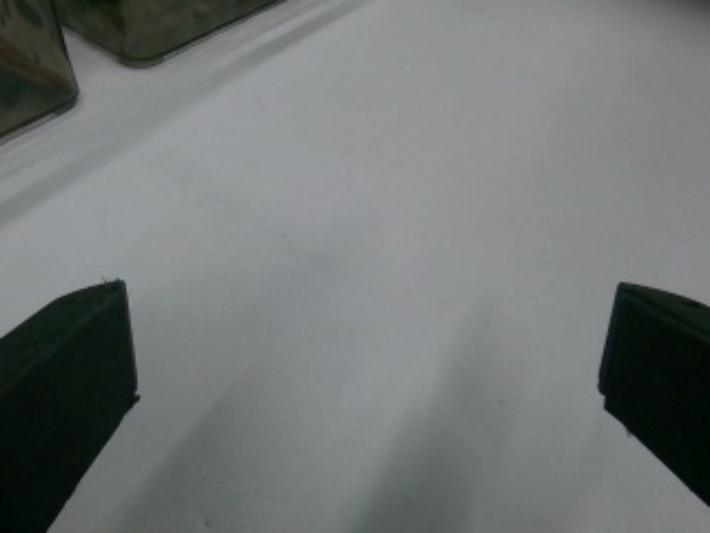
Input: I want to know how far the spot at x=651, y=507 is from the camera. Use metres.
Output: About 0.125 m from the camera.
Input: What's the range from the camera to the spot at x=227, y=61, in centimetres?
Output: 20.9 cm, roughly.
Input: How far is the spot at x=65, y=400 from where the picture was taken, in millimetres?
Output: Around 61 mm.
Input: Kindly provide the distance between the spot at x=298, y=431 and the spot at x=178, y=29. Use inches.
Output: 6.8 in
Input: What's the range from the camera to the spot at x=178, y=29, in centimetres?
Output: Looks like 19.9 cm.
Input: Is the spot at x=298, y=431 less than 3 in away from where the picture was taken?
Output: No.
